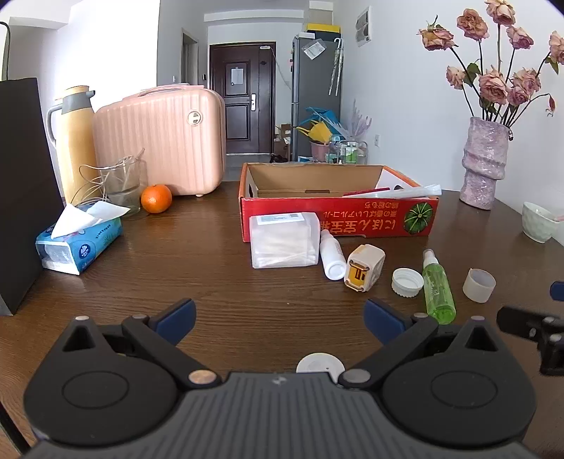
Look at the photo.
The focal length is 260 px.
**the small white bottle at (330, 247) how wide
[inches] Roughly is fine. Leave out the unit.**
1

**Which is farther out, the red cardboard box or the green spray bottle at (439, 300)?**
red cardboard box

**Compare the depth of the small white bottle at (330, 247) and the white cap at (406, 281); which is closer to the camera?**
white cap

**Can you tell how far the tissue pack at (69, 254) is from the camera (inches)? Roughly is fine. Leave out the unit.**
11

